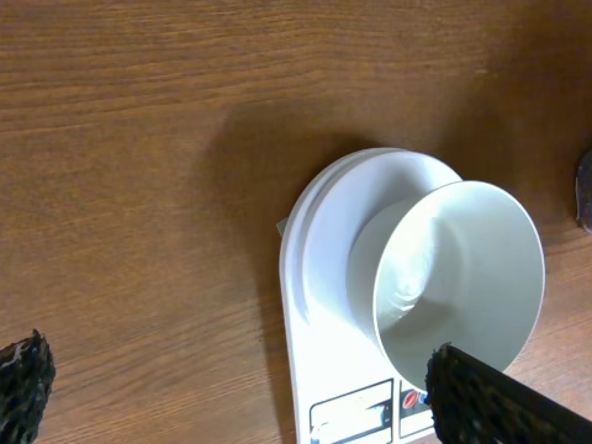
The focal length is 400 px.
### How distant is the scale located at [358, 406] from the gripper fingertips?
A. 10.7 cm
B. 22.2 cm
B

